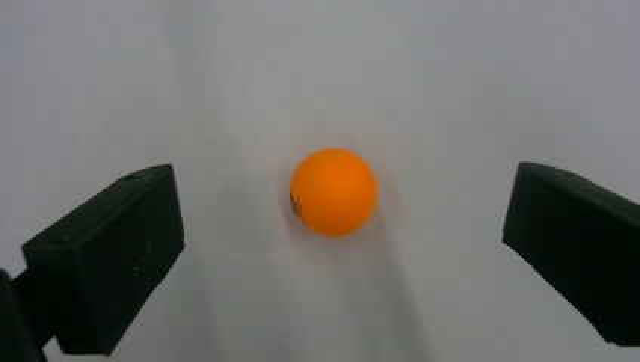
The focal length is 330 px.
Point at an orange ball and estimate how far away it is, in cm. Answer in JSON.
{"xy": [334, 186], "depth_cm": 13.6}
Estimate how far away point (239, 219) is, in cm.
16.8
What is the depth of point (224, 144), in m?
0.175
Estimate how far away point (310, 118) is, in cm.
18.0
